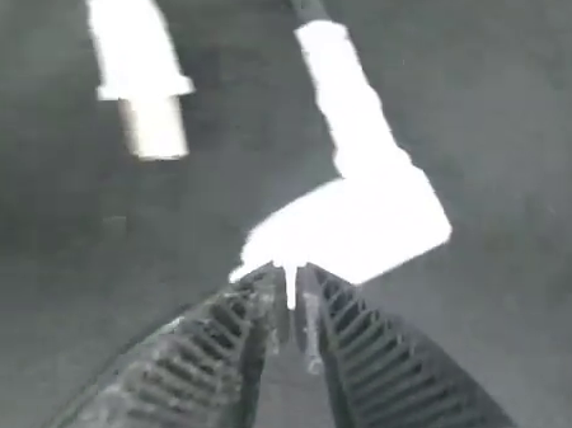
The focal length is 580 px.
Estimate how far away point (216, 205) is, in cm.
16.5
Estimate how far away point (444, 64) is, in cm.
15.9
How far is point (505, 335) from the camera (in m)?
0.185
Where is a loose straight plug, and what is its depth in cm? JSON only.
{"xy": [129, 34], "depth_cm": 14.5}
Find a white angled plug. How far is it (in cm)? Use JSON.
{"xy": [348, 222], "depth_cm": 14.8}
